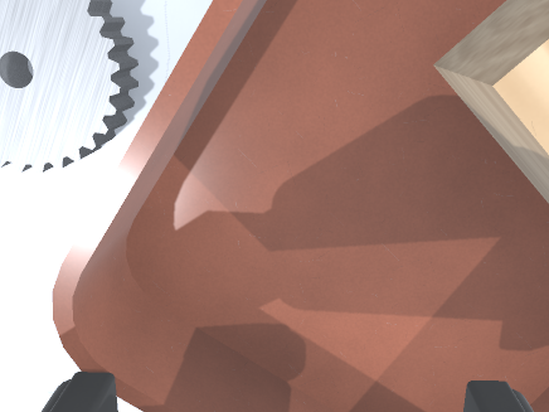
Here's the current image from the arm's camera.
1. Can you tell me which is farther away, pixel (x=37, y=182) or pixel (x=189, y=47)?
Pixel (x=37, y=182).
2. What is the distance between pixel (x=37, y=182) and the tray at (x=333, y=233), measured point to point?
9.1 cm.
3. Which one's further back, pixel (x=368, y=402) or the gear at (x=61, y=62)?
Pixel (x=368, y=402).
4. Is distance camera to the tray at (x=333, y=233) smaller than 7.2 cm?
Nope.
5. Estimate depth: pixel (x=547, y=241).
15.8 cm.
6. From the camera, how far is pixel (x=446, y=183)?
15.6 cm.
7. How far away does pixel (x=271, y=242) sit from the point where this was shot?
16.6 cm.
